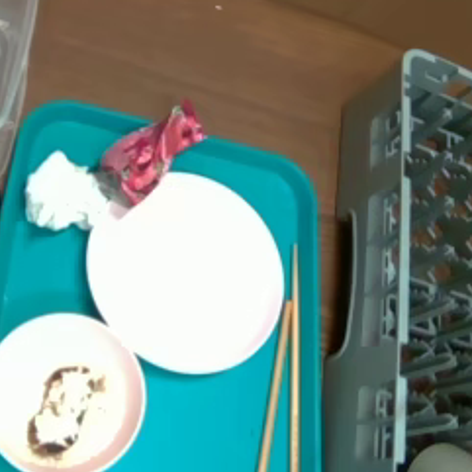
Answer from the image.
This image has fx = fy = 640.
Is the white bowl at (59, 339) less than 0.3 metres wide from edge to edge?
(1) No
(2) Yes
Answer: 2
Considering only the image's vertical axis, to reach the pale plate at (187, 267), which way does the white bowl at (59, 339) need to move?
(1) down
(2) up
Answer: 2
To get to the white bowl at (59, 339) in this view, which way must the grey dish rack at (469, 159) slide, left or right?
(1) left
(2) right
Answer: 1
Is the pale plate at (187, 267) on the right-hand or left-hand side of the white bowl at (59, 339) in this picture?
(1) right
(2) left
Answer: 1
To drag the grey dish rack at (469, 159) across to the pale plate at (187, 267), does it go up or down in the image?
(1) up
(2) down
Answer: 2
